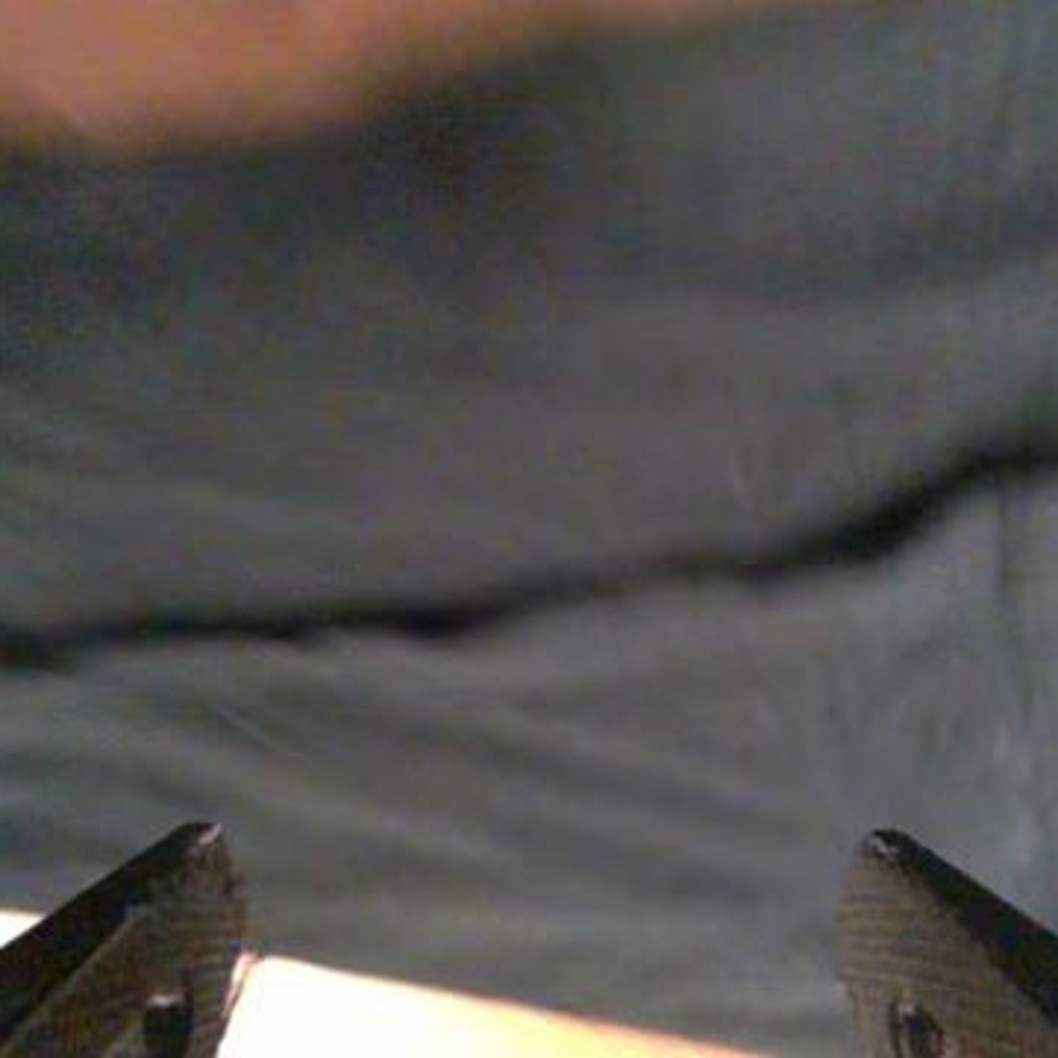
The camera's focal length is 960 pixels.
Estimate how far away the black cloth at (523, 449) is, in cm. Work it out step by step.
Physical size ~ 24.0 cm
Endpoints: (523, 69), (523, 1000)
Apparent size = 1000 - 69 = 931 px
Distance = focal length * physical size / apparent size = 960 * 24.0 / 931 = 24.7 cm
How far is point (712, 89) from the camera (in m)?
0.21
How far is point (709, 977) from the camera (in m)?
0.24
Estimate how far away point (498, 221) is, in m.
0.23
